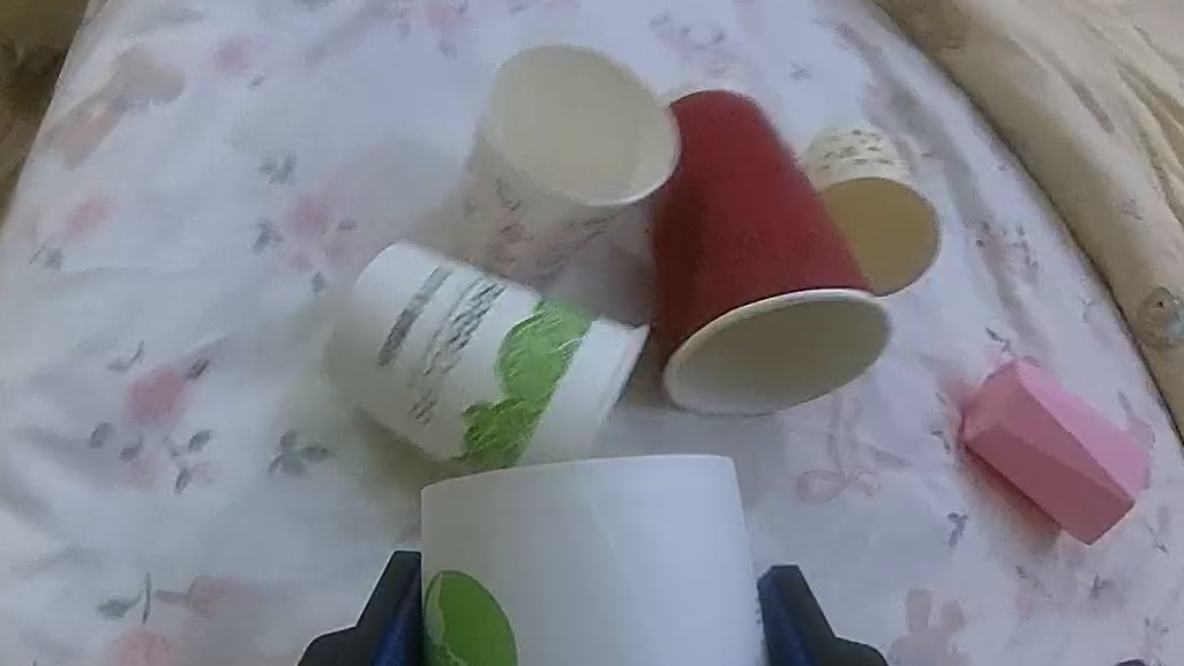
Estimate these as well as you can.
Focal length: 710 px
Q: Does a tool sliding straight from the red cup @ (x=765, y=309) to the green-print paper cup @ (x=484, y=372) move toward the image's right edge?
A: no
Q: From the viewpoint of someone looking back toward the camera, is the red cup @ (x=765, y=309) right of the green-print paper cup @ (x=484, y=372)?
A: no
